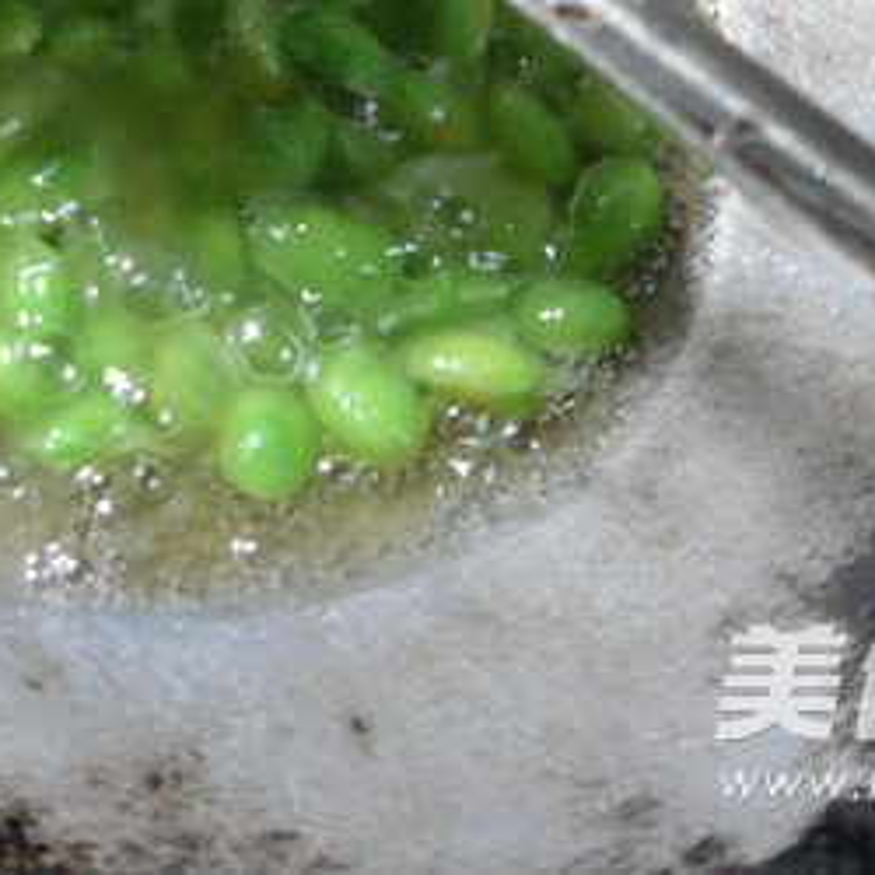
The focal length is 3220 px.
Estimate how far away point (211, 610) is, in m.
0.350
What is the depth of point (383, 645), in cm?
35.0
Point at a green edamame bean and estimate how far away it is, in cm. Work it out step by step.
Pixel: (320, 250)
Edge pixels: (243, 229), (400, 274)
Size in pixels = √((400 − 243)² + (274 − 229)²) = 163 px
Real size ≈ 1.8 cm
Depth = focal length × real size ÷ size in pixels = 3220 × 1.8 ÷ 163 = 35.6 cm
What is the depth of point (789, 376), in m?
0.367
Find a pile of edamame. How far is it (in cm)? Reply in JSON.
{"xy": [148, 99], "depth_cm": 36.9}
